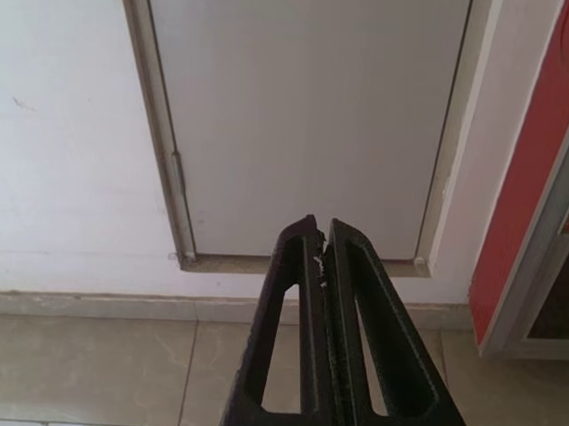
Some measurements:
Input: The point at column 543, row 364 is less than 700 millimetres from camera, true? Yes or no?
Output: no
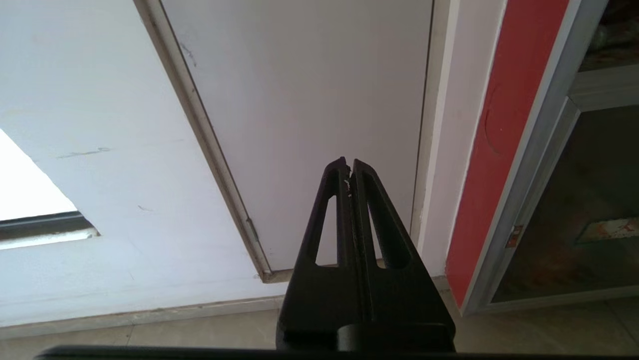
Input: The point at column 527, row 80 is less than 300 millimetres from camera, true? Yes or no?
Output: no
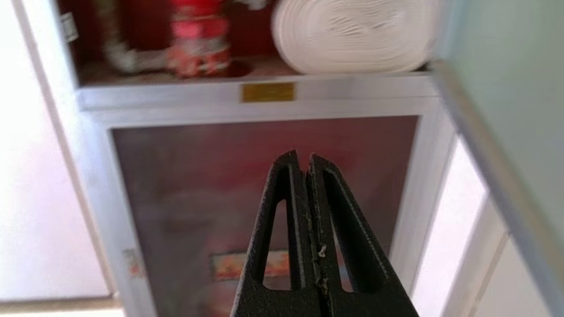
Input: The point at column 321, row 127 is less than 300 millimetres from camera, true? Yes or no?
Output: no
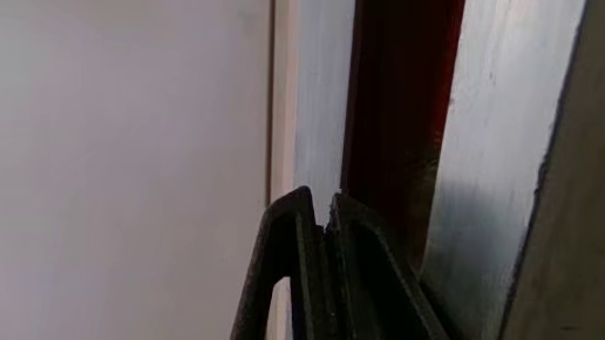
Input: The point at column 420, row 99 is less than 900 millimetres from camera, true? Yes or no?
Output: yes
